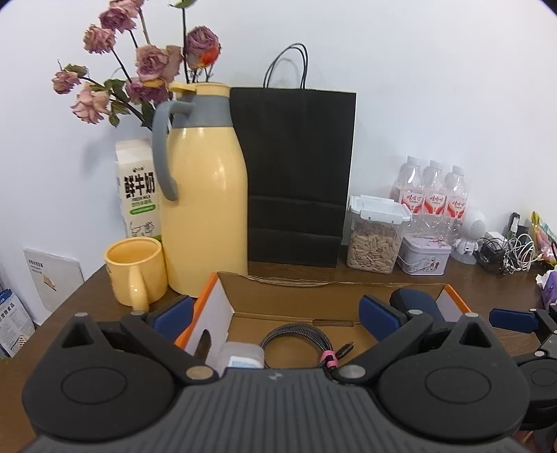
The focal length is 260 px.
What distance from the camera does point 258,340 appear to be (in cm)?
30.9

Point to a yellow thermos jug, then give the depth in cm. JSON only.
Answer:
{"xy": [202, 209], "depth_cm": 33.6}

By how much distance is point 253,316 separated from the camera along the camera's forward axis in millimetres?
347

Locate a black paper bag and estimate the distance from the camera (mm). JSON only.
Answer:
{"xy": [296, 174], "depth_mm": 453}

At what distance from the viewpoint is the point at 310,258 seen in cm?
50.1

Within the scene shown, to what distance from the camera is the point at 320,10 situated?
1.349ft

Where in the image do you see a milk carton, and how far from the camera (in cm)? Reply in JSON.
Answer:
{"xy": [139, 188], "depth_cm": 41.7}

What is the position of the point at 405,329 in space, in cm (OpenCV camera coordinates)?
(4.6, 3.4, 8.0)

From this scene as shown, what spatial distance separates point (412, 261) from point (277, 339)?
1.058 ft

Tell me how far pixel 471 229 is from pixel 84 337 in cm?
69.8

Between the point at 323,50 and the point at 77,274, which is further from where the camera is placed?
the point at 77,274

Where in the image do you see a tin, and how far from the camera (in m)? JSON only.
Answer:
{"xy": [423, 256], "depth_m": 0.461}

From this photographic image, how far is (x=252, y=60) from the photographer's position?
0.470 meters

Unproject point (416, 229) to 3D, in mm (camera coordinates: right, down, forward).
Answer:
(314, -9, 524)

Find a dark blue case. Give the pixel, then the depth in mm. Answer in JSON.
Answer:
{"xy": [414, 301], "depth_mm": 238}

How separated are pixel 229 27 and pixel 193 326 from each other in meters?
0.587

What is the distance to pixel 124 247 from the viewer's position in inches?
14.81

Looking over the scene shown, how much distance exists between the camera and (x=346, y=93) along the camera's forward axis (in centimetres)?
37.9

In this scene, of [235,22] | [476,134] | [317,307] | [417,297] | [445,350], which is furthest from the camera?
[476,134]

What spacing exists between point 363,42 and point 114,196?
73.4 cm

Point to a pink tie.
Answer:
[329,358]

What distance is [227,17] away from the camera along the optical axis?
16.92 inches

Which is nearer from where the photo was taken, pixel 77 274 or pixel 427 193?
pixel 427 193
